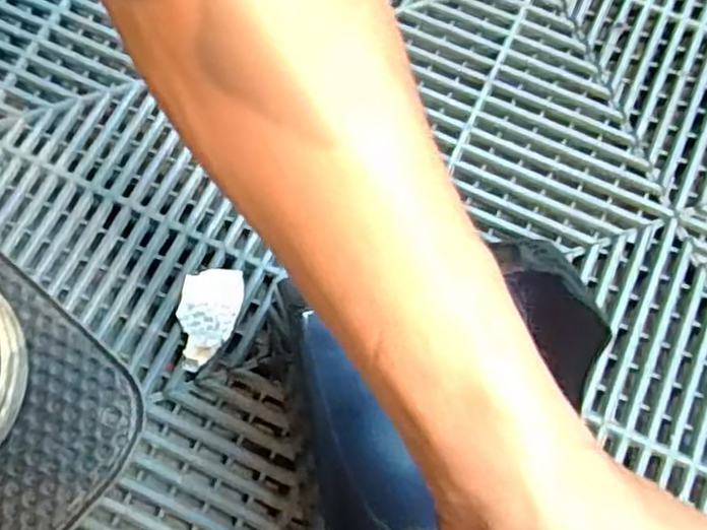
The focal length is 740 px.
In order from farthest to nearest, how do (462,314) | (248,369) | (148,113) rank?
1. (148,113)
2. (248,369)
3. (462,314)

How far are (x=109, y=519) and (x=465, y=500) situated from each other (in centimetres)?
26.2

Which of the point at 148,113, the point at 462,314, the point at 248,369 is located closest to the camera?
the point at 462,314

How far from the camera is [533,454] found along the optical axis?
19.1 centimetres

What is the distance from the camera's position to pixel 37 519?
15.24 inches

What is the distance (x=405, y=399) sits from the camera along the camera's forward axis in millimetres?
204

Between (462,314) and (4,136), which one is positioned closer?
(462,314)

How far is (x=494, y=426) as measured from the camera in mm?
191

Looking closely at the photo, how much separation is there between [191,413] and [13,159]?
0.644 ft

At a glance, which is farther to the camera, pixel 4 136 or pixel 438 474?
pixel 4 136

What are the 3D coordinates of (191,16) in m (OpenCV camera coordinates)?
(-0.042, -0.065, 0.192)

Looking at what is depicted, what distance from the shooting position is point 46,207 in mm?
453

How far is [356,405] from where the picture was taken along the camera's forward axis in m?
0.341

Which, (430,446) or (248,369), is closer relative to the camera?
(430,446)

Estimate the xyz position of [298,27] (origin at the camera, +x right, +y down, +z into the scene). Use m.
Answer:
(-0.014, -0.062, 0.193)

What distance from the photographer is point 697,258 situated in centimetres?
45.3

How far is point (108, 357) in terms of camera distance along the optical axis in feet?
1.355

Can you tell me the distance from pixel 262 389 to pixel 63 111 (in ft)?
0.724

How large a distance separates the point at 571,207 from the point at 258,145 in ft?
0.997

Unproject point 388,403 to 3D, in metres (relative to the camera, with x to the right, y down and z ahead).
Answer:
(0.010, 0.040, 0.212)

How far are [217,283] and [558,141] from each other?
234mm

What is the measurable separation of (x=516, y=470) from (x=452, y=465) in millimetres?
19

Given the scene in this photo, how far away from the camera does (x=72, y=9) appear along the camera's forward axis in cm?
49.1
